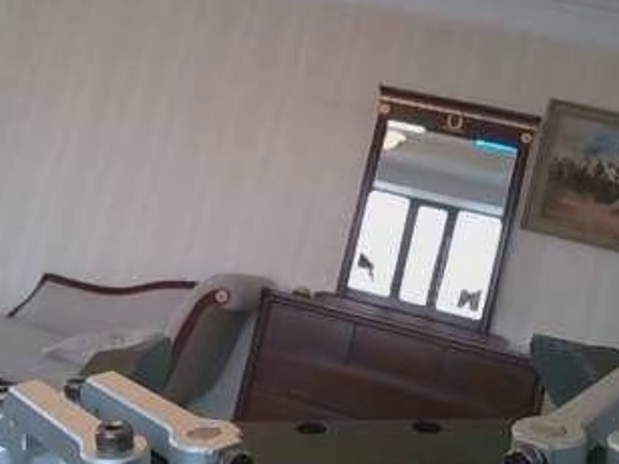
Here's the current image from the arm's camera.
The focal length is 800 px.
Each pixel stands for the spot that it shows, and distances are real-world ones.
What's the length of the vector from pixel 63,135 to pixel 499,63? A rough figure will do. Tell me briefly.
Between pixel 63,135 and pixel 499,63, the distance is 7 ft.

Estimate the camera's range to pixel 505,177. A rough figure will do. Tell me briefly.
In camera coordinates, pixel 505,177 has a depth of 12 ft.

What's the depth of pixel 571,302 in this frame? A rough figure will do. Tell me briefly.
The scene depth at pixel 571,302 is 11 ft.

